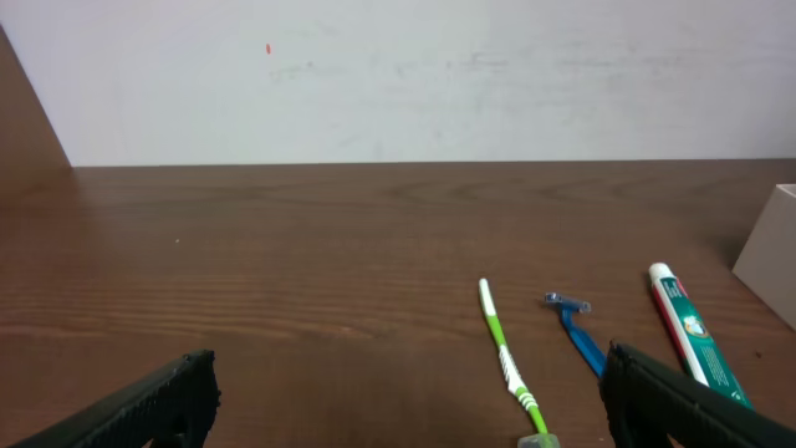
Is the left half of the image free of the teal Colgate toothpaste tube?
yes
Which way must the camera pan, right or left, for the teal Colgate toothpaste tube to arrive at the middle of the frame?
right
